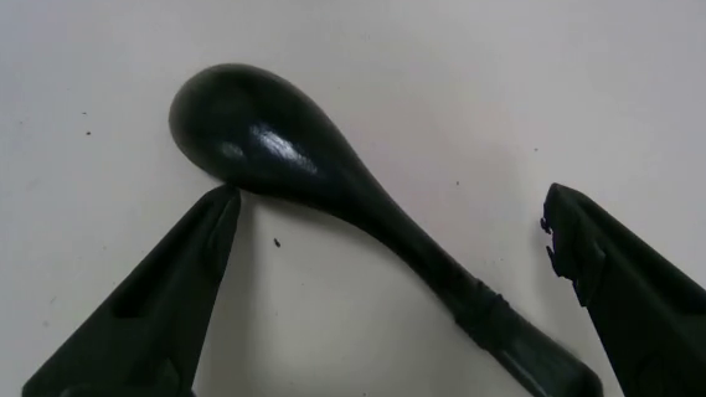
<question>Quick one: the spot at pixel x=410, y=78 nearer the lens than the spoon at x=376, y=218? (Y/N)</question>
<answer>N</answer>
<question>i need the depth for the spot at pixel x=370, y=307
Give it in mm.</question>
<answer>approximately 139 millimetres</answer>
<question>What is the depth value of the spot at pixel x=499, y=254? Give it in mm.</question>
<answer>approximately 151 millimetres</answer>
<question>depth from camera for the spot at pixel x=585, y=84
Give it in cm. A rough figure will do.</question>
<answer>approximately 18 centimetres</answer>
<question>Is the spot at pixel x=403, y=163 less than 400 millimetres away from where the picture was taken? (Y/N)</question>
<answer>Y</answer>
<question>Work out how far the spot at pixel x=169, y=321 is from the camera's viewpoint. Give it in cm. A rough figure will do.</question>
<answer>approximately 8 centimetres</answer>
